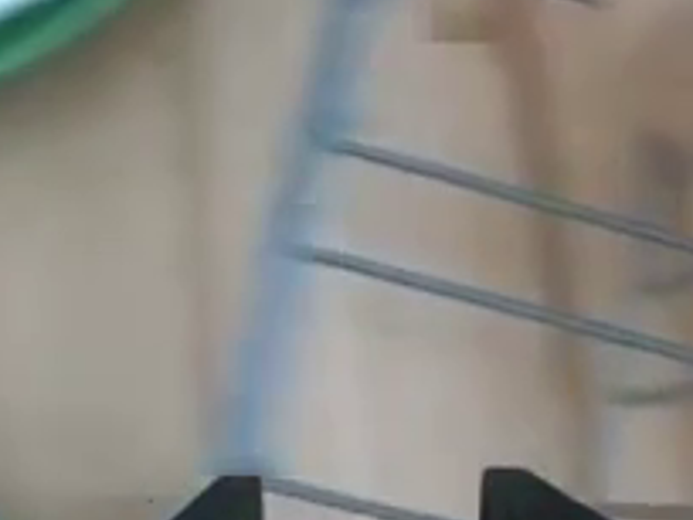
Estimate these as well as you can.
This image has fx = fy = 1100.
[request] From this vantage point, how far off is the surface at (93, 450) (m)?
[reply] 0.33 meters.
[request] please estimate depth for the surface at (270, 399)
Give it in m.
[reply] 0.35 meters from the camera.
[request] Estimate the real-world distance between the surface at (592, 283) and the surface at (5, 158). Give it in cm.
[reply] Around 19 centimeters, point to point.
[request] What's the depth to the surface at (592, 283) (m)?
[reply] 0.37 meters, roughly.
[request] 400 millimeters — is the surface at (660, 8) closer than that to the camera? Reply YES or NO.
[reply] YES
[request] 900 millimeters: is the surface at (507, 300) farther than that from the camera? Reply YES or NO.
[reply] NO
